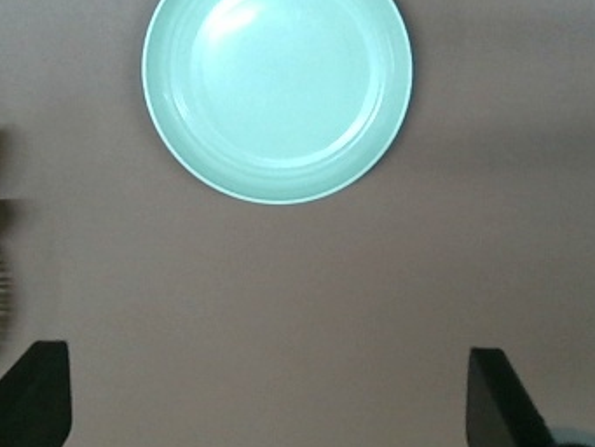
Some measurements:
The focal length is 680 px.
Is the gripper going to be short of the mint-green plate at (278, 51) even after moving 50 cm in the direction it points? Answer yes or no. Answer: no
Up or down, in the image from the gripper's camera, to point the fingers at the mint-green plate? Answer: up
